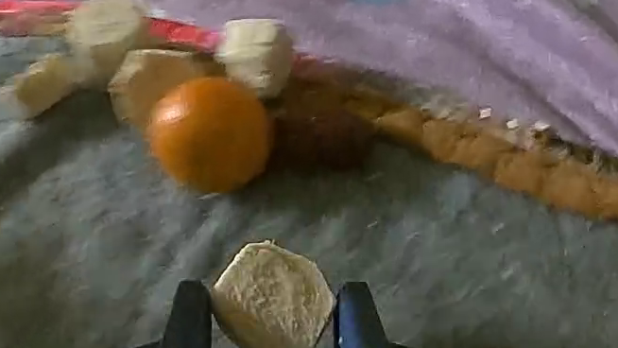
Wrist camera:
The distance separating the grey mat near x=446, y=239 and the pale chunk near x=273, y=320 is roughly 62 mm.
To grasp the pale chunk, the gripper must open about 25 mm.
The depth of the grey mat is 152 mm.
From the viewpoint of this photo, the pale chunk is 113 mm away.
